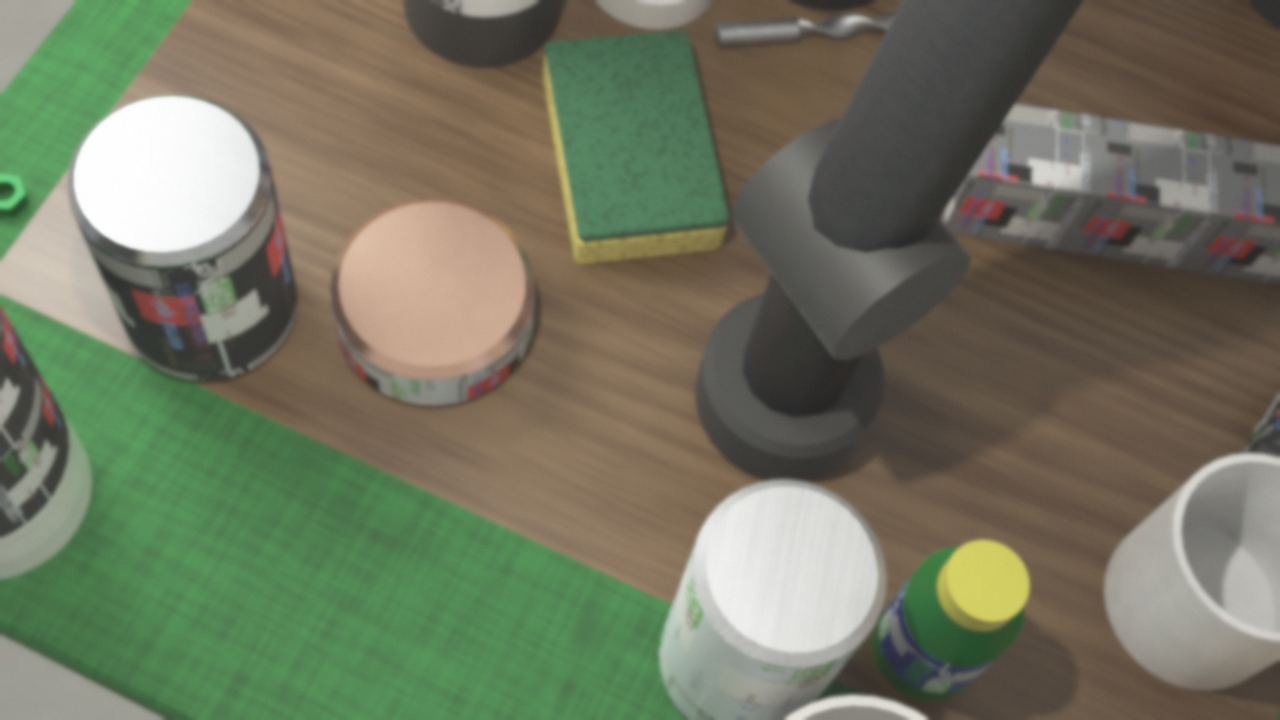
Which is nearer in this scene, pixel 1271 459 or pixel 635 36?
pixel 1271 459

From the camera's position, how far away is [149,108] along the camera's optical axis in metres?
0.614

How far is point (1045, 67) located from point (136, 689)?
1.660 feet

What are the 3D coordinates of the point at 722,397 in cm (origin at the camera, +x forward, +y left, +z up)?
(66.7, -3.4, -1.5)

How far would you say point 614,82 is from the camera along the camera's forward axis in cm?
73.8

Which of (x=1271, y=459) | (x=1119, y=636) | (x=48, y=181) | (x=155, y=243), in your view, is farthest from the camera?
(x=48, y=181)

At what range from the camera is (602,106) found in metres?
0.732

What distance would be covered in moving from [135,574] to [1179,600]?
0.408 meters

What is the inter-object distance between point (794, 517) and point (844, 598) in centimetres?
3.2

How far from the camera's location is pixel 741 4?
0.797m

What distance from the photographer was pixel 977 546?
589mm

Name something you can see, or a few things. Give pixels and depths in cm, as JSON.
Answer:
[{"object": "sponge", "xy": [633, 147], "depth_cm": 72.4}]

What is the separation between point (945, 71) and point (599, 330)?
0.276 metres

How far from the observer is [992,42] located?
45.5 cm

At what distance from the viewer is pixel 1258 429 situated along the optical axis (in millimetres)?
713

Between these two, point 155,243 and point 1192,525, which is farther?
point 1192,525

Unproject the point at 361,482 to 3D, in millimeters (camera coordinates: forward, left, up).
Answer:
(675, 115, -51)

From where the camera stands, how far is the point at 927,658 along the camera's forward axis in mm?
612
